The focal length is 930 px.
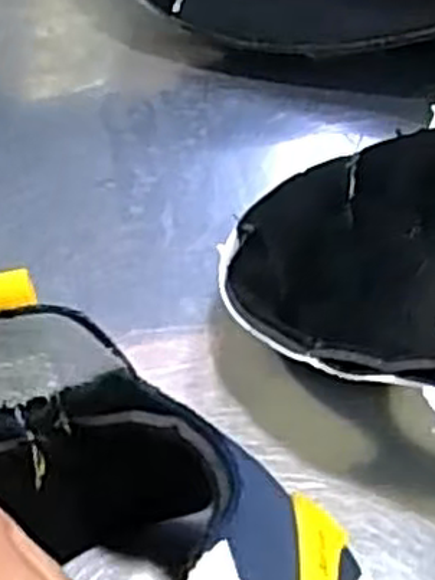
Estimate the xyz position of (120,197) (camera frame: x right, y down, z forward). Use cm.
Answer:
(-4.2, -4.0, 40.0)

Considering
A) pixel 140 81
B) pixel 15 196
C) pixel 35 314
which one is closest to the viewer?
pixel 35 314

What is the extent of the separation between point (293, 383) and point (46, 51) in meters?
0.213

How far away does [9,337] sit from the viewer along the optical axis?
0.254 meters

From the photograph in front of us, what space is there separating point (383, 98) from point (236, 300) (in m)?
0.173

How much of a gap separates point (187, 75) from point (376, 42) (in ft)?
0.301

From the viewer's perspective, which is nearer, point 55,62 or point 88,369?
point 88,369

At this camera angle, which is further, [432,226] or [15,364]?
[432,226]

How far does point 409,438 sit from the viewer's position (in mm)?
364

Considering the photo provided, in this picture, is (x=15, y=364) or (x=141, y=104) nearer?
(x=15, y=364)

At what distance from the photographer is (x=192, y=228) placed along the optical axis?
39.0 centimetres

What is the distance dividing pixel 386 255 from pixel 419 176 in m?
0.034

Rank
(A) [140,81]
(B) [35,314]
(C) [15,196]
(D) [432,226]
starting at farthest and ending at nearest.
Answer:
(A) [140,81]
(C) [15,196]
(D) [432,226]
(B) [35,314]

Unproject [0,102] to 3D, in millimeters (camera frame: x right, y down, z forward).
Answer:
(-102, -89, 439)

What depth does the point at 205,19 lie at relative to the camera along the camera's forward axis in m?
0.441

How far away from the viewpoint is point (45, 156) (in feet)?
1.364

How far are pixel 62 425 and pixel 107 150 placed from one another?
0.177 meters

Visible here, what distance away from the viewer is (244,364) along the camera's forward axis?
35.6 cm

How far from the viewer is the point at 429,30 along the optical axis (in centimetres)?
41.6

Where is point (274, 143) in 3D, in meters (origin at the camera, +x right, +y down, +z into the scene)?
(0.026, -0.068, 0.425)

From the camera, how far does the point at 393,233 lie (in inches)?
14.38

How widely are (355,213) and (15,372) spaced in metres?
0.163

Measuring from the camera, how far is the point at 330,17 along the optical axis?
432 mm
